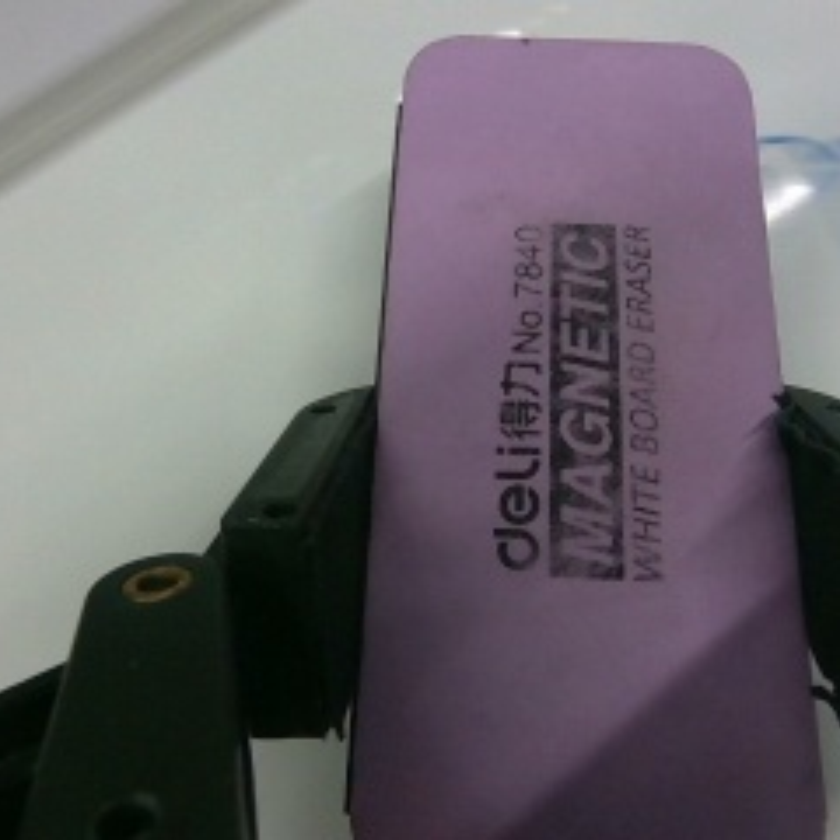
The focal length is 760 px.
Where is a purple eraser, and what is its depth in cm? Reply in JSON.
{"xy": [586, 708], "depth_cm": 7.6}
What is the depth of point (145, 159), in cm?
15.4
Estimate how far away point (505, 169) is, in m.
0.092
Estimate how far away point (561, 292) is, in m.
0.088
